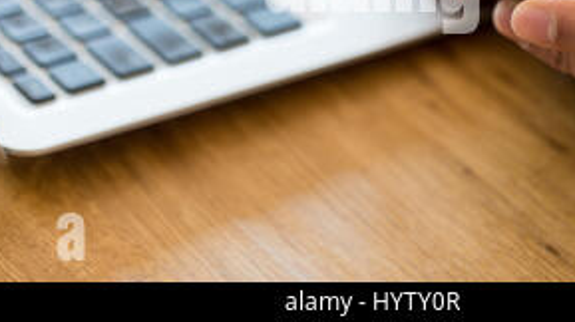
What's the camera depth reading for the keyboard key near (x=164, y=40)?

71.4 centimetres

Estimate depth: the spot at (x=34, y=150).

66.9 centimetres

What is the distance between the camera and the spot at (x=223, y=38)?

71.9 centimetres

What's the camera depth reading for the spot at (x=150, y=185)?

68.0 centimetres

